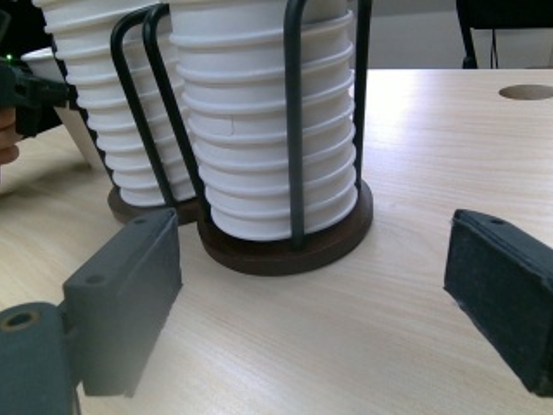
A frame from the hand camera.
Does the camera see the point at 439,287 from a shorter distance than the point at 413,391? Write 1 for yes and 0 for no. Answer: 0
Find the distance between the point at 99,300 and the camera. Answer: 65 mm
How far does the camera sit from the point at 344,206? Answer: 203 mm
